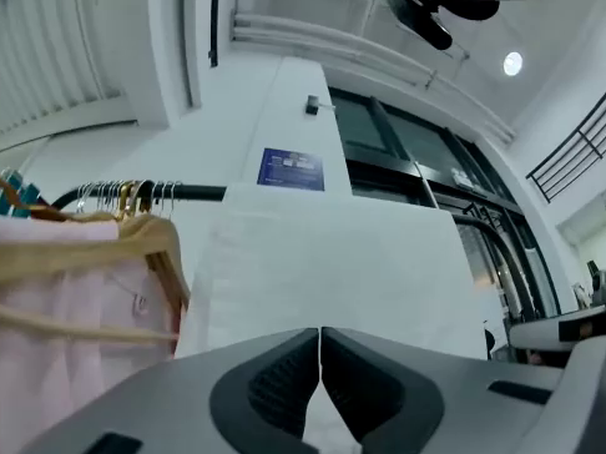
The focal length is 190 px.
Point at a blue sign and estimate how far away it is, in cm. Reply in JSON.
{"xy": [292, 169], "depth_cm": 85.5}
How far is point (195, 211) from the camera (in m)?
0.640
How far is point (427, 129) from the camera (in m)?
3.101
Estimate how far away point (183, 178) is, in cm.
70.2
